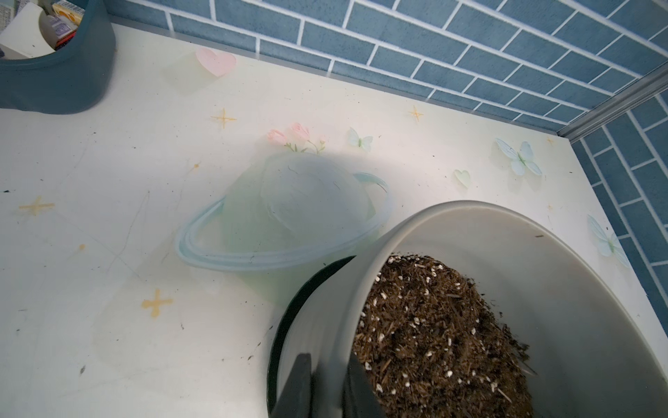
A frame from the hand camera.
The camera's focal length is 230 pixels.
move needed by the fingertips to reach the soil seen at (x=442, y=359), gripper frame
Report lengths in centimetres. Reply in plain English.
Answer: 8.3 cm right, 6.9 cm down and 4.7 cm forward to reach the soil seen at (x=442, y=359).
